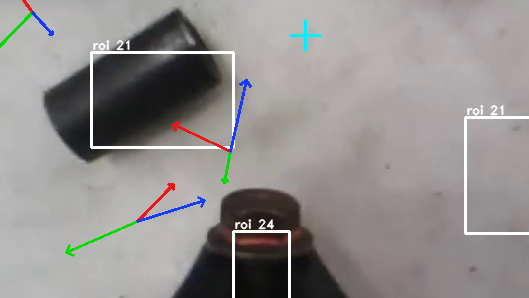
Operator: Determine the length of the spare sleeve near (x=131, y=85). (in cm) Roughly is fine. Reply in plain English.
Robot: 4 cm.
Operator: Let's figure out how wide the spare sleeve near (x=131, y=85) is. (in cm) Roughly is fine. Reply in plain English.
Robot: I'd say 2 cm.
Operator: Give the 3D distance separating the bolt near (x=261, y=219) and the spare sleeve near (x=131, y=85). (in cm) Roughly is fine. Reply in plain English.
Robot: ~4 cm
